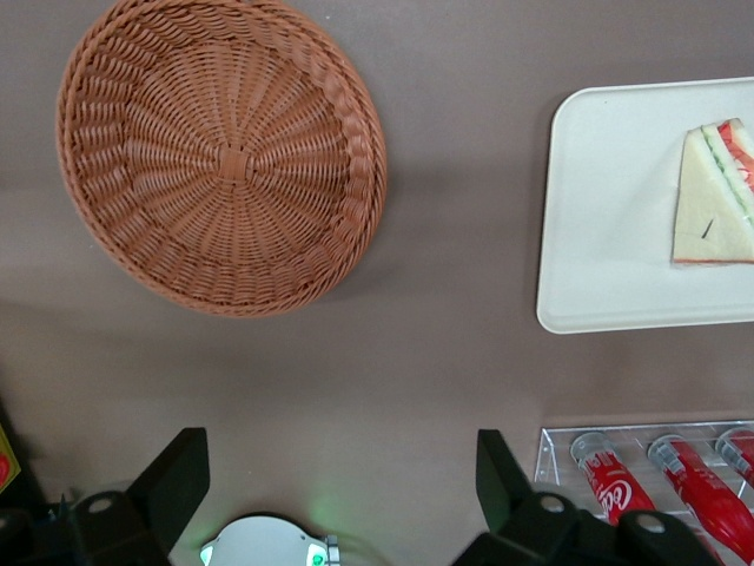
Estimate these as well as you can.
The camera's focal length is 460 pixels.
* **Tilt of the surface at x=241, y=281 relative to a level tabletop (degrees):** 57
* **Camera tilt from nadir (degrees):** 24
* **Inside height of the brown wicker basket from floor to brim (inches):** 1.7
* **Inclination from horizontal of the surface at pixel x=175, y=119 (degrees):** 1
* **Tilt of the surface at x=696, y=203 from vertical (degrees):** 4
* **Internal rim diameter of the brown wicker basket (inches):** 10.8
